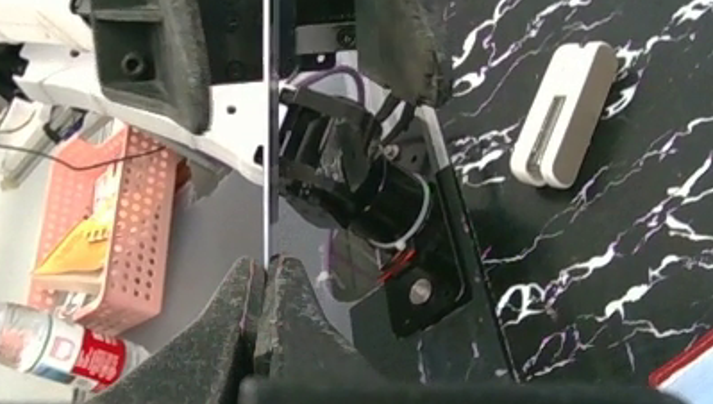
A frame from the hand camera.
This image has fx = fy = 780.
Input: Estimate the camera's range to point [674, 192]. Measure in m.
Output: Point [674, 192] sits about 0.472 m away.
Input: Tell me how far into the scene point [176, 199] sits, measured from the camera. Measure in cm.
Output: The camera is 97.2 cm from point [176, 199].
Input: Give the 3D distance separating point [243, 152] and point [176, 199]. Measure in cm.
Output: Around 46.6 cm.
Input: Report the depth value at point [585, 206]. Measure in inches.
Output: That's 20.3 in.
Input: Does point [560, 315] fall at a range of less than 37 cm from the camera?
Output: no
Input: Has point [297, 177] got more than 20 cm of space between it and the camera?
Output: yes
